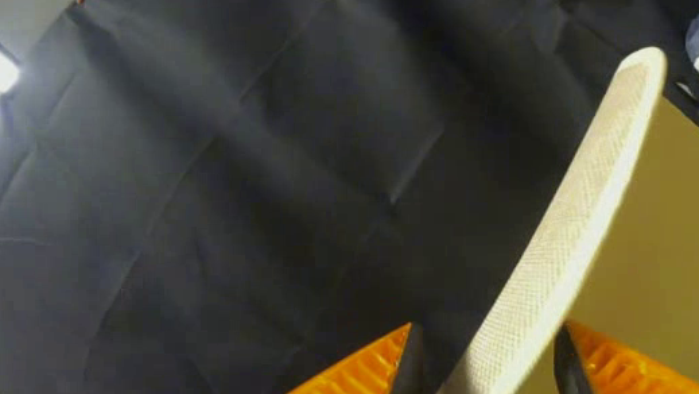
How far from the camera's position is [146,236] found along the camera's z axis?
0.830 meters

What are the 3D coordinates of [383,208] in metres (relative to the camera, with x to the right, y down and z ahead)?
(0.062, 0.025, 0.831)

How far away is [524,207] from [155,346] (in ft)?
2.742

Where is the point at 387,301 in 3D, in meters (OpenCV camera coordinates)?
(0.062, 0.226, 0.815)

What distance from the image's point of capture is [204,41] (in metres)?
0.875

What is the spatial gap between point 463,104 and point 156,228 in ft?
2.251

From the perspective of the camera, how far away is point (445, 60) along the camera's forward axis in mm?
860

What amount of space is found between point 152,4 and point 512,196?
3.132 ft

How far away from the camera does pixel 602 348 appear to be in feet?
0.346

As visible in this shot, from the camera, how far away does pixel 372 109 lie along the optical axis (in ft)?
2.787

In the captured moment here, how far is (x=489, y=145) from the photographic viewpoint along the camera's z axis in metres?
0.844

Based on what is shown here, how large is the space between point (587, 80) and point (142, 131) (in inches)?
38.12

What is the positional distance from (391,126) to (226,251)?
42.3 centimetres

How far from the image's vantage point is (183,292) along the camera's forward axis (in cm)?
81.6

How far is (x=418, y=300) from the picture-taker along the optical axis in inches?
32.12

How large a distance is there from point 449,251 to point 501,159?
236mm

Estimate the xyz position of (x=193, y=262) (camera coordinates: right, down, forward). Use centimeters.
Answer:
(-31.1, 14.9, 82.2)

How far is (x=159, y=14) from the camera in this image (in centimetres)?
88.2
